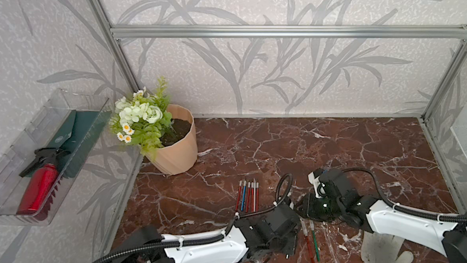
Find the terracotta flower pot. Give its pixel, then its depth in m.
(179, 152), 0.915 m
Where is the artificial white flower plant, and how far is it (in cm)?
(141, 115), 80.3 cm
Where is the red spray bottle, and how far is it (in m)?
(37, 193), 0.584 m
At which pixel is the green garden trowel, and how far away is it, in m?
(78, 130), 0.754 m
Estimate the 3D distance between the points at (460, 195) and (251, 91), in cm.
87.4
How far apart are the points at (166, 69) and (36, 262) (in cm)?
70.6
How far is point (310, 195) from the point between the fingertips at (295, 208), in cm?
11.1
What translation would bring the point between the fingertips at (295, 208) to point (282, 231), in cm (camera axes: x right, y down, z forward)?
-4.2, 0.3, -20.6
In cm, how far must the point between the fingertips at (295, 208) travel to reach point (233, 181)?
26.3
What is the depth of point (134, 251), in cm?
42.8
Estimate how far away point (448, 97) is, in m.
1.138
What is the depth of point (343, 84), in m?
1.164
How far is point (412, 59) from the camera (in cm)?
107.4
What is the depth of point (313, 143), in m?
1.141
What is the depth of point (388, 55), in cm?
106.0
